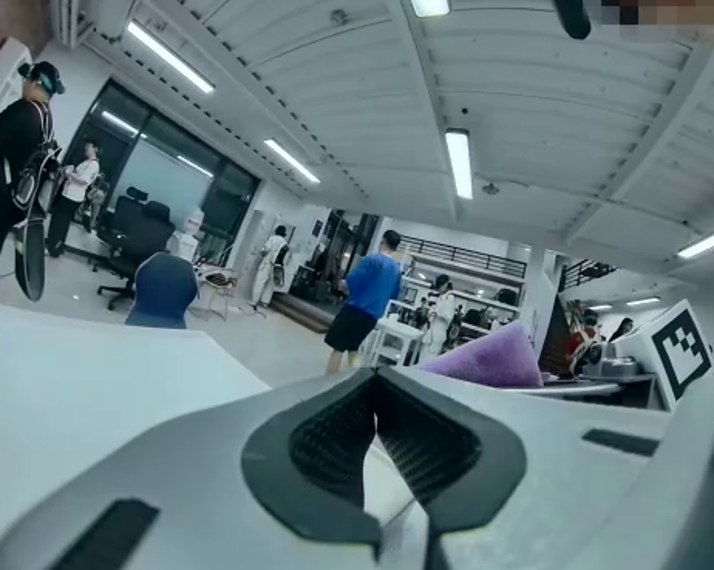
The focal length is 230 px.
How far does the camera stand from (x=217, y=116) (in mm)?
3057

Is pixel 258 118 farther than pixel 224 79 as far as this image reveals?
Yes

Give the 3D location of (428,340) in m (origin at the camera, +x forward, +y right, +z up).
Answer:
(3.033, 0.949, -0.758)

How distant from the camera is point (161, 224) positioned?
223.7 cm

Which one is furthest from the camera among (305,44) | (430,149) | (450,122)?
(430,149)

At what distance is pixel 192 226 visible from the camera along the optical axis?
346.1 cm

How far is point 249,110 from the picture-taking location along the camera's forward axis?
2713 millimetres

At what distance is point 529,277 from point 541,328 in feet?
6.987

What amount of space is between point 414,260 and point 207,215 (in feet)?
13.038

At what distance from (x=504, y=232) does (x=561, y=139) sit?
2220 millimetres

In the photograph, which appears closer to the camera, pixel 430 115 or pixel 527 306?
pixel 430 115

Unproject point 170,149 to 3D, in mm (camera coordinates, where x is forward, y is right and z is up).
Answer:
(3055, -3296, 2244)

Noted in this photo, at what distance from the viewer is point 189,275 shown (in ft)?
5.027

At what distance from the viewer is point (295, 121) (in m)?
2.698

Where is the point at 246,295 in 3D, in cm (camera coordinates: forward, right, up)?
(454.0, -223.0, -25.2)

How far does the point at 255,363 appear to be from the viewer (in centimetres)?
232.0

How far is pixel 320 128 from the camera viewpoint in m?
2.775

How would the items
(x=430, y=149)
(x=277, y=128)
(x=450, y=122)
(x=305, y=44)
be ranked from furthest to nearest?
(x=277, y=128) → (x=430, y=149) → (x=450, y=122) → (x=305, y=44)

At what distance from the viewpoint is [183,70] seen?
1.523 m

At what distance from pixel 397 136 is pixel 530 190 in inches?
73.40

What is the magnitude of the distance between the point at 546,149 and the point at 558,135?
0.788 feet

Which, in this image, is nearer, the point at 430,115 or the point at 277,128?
the point at 430,115

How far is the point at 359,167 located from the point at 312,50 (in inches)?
82.44
